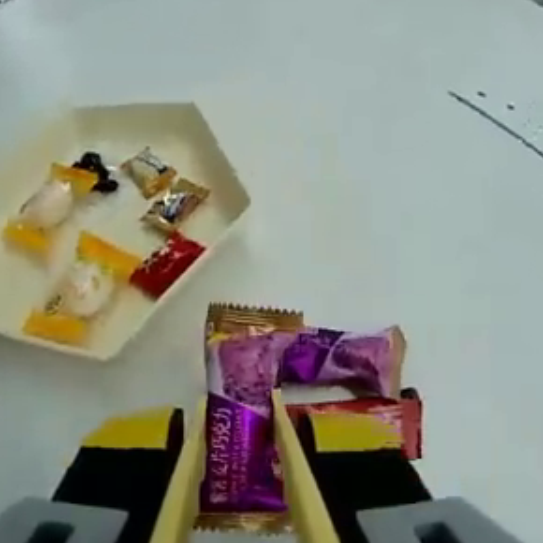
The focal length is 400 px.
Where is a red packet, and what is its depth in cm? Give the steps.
Pixel: (178, 253)
Opposite edges: (140, 289), (189, 240)
Size in the image = sqrt((189 - 140)^2 + (289 - 240)^2) = 69 px
True size: about 4.0 cm
Distance = focal length * true size / size in the image = 400 * 4.0 / 69 = 23.2 cm
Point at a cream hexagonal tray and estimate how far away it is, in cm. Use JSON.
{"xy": [2, 281], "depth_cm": 23.2}
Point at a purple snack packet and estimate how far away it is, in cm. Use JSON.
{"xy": [240, 482], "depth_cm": 11.2}
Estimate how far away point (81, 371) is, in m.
0.20
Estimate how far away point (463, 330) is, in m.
0.20
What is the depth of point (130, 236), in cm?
24.8
